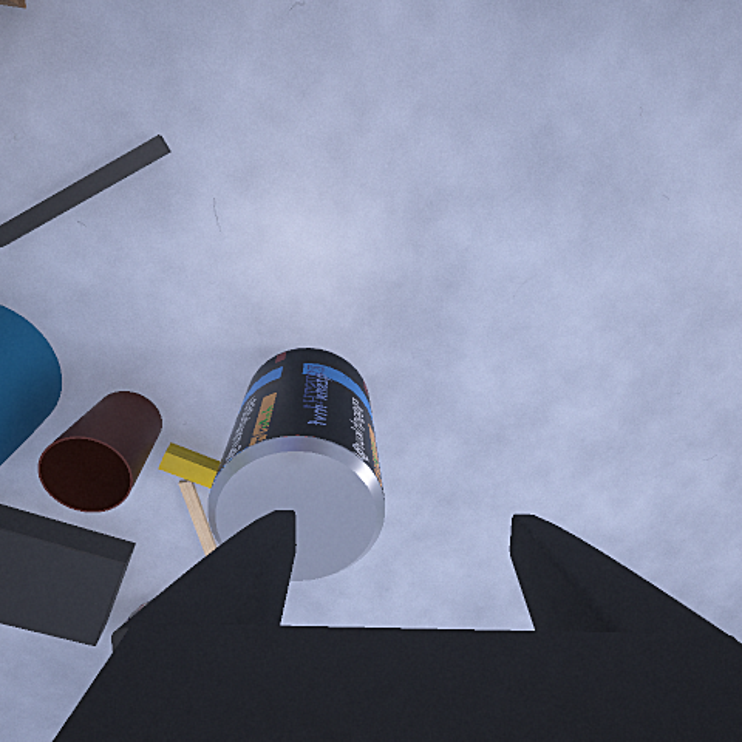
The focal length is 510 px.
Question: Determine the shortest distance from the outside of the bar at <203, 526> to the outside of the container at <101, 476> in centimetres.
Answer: 3.1

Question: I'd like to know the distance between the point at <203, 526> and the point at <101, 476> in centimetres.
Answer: 7.9

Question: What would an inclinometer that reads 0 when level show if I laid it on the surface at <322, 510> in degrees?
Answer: 0

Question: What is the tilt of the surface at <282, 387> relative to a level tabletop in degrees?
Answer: 90

